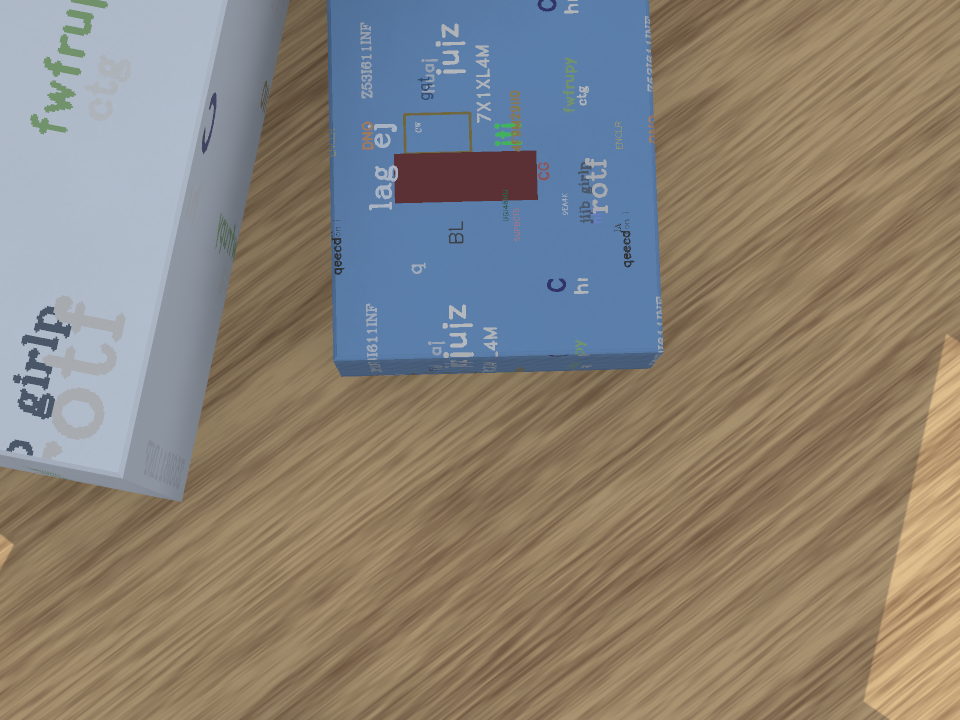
What distance is the spot at pixel x=863, y=488 from the camera at in centimeters? 40.0 cm.
What distance is the spot at pixel x=945, y=557 from the camera at in centimeters? 39.8 cm.
What distance is the spot at pixel x=60, y=223 from the camera at in centimeters? 33.3 cm.
What distance is the spot at pixel x=496, y=91 from the camera at in centimeters? 38.2 cm.
